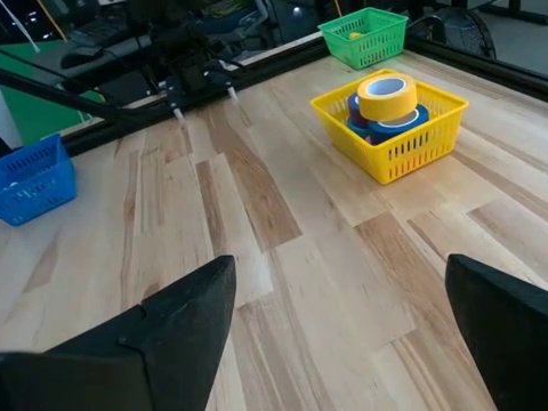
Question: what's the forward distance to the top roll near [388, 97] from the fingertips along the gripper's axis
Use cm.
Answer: 27.9 cm

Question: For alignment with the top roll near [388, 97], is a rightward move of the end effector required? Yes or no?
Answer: Yes

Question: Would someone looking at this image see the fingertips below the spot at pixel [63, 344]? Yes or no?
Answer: No

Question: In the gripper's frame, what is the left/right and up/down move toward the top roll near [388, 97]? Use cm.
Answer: Right: 6.5 cm, then up: 2.8 cm

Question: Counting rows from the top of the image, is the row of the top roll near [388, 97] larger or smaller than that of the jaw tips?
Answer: Smaller

